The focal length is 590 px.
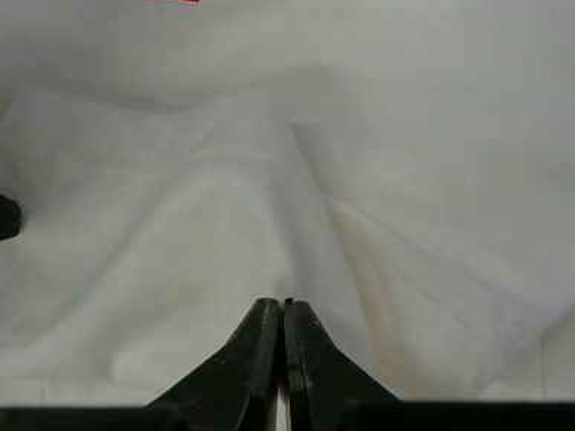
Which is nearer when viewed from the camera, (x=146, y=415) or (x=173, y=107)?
(x=146, y=415)

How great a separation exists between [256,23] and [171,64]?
3.5 centimetres

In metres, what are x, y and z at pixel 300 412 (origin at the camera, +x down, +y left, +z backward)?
(0.027, -0.002, -0.079)

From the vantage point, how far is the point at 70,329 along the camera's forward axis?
7.89 inches

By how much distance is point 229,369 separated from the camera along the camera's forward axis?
9.6cm

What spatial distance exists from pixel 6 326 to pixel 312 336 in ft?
0.48

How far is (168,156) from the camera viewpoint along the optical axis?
20.7 centimetres

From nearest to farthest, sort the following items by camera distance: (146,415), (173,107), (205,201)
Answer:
(146,415) < (205,201) < (173,107)

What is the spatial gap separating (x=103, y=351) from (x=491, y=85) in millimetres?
162

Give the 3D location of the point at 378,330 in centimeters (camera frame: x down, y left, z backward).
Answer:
(3.8, -3.0, -19.4)

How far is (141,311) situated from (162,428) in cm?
17.1

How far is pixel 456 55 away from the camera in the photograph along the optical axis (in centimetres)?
20.2

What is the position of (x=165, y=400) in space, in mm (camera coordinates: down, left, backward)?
(27, 18, -83)

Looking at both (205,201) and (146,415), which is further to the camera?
(205,201)

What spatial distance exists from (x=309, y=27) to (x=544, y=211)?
4.05 inches

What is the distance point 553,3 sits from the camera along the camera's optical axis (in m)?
0.20

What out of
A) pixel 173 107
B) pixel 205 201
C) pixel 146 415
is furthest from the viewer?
pixel 173 107

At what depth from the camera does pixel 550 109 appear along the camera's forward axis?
0.642 ft

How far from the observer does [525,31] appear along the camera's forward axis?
0.649 ft

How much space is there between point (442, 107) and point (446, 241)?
4.6cm

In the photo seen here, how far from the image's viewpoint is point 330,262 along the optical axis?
0.19 meters

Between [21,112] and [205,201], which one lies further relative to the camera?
[21,112]

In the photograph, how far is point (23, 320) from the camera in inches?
8.27
